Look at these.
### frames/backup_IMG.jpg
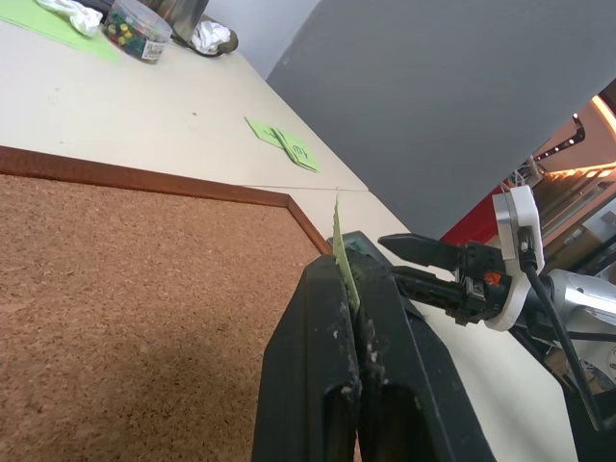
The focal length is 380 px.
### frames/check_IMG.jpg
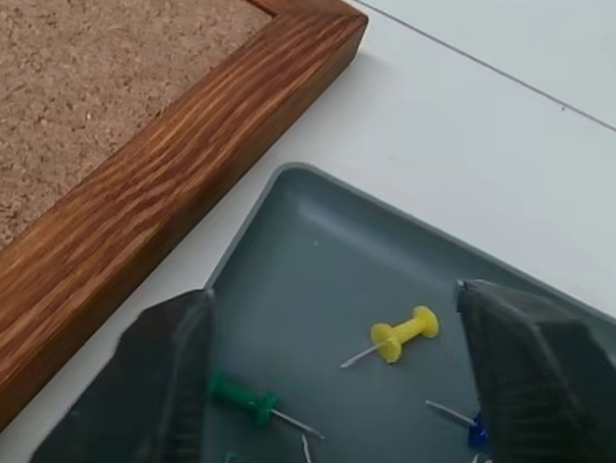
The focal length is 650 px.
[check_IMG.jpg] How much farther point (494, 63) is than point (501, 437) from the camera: one hundred eleven millimetres.
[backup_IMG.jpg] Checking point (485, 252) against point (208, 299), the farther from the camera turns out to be point (485, 252).
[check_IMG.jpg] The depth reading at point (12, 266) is one hundred ten millimetres.
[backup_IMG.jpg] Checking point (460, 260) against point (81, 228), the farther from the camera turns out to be point (460, 260).
